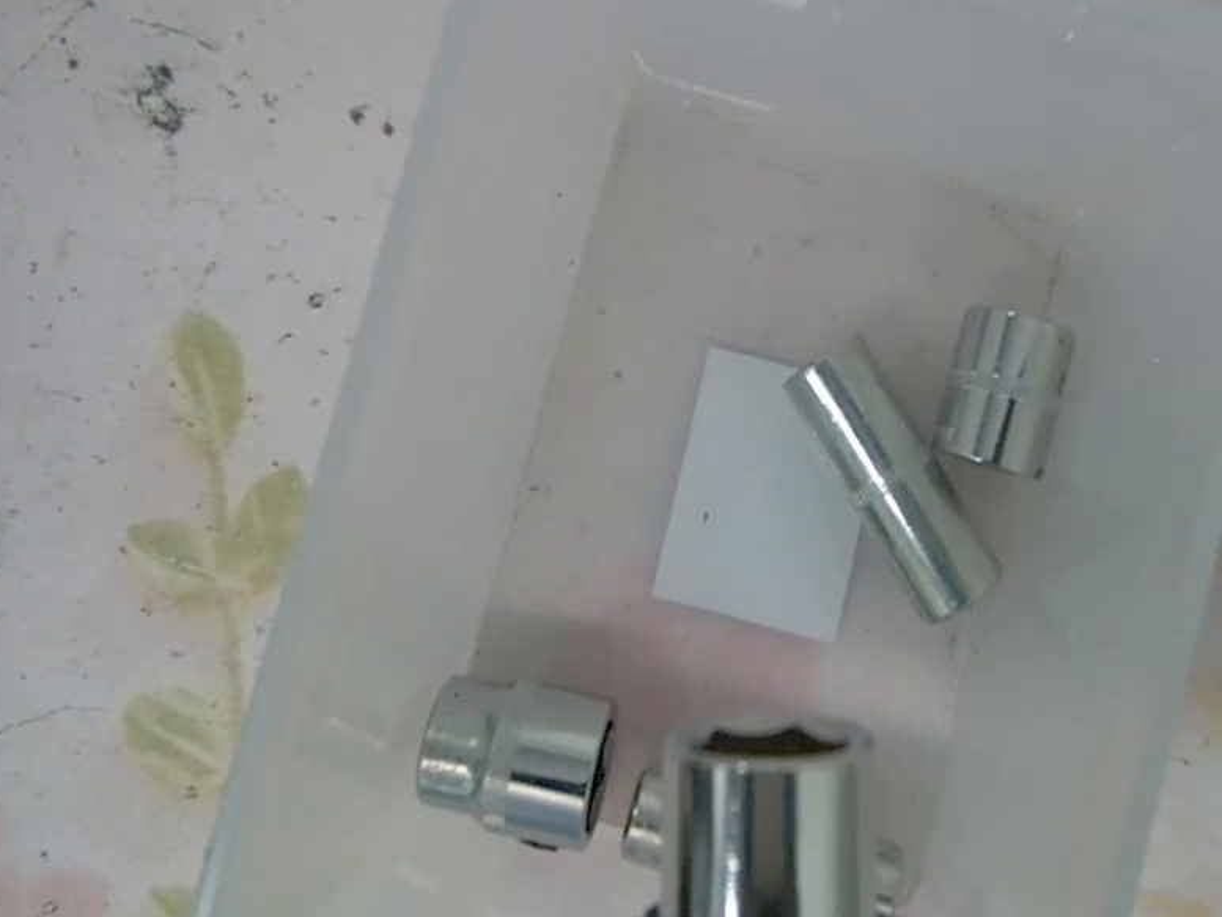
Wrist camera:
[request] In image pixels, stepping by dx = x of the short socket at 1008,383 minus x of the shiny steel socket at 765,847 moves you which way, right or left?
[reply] right
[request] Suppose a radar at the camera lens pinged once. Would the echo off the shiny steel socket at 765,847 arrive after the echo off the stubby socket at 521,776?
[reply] no
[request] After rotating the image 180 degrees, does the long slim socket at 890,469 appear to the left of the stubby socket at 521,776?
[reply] yes
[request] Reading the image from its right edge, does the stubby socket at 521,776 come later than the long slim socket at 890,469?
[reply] yes
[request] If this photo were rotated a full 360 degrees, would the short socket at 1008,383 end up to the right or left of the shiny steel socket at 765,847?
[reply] right
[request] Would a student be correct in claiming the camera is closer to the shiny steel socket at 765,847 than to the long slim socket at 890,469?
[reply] yes
